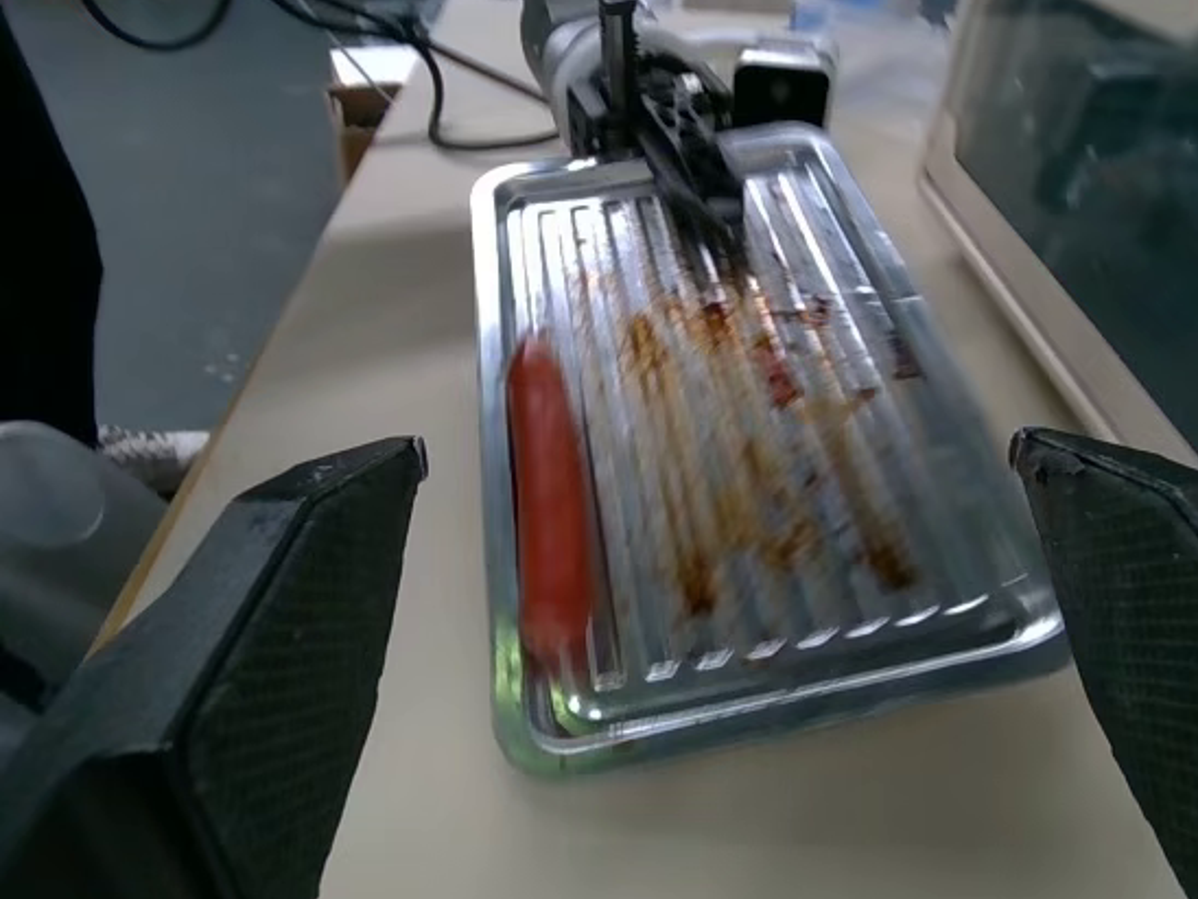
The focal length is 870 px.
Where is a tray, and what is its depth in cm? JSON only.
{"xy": [818, 554], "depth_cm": 26.1}
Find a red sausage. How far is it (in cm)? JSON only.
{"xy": [551, 499], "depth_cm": 25.1}
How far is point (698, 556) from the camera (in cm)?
25.9
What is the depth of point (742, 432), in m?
0.292
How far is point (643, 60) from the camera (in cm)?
35.7
